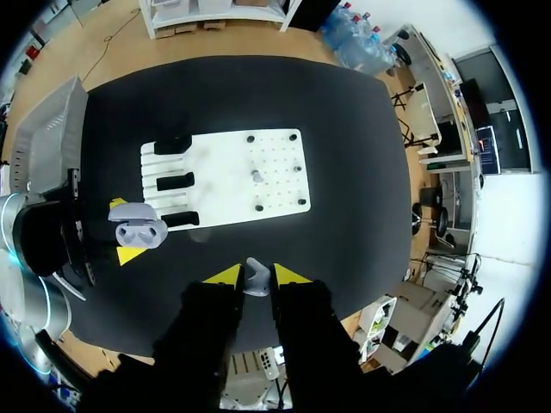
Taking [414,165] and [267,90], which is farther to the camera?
[414,165]

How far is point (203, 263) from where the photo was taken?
29.8cm

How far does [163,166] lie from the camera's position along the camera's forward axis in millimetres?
270

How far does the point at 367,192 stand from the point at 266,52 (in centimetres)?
134.2

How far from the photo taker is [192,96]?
282 mm

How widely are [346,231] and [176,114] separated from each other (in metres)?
0.415

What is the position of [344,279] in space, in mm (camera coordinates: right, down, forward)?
(190, 186, 372)

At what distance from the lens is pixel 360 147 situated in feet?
1.217

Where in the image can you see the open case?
(138,228)

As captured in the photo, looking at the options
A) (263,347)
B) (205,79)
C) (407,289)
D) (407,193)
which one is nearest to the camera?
(205,79)

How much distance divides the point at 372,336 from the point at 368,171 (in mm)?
1657

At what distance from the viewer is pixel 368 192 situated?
1.246ft

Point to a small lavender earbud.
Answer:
[256, 275]

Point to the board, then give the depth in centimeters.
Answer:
(276,145), 31.8 centimeters

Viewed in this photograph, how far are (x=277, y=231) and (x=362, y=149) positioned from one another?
274 millimetres

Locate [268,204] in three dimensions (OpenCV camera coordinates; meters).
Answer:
(0.007, 0.007, 0.317)

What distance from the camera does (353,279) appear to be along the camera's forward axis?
379mm

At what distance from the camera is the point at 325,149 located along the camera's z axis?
1.139 feet

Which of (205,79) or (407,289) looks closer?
(205,79)

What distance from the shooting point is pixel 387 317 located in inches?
44.25
